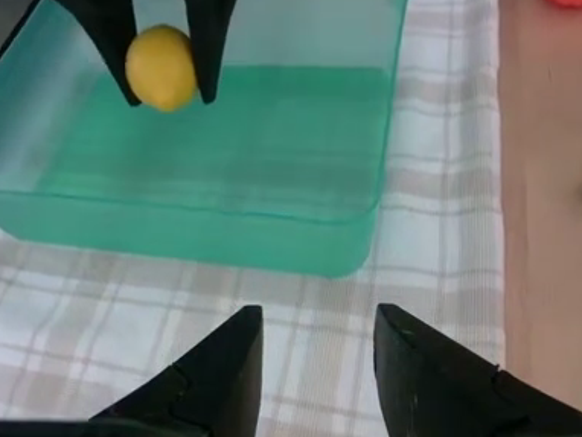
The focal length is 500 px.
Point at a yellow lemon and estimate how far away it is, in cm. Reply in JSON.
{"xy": [159, 69], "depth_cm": 25.9}
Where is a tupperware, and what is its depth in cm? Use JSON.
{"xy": [195, 146], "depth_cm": 33.9}
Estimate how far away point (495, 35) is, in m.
0.337
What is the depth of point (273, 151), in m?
0.324
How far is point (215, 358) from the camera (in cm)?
7.8
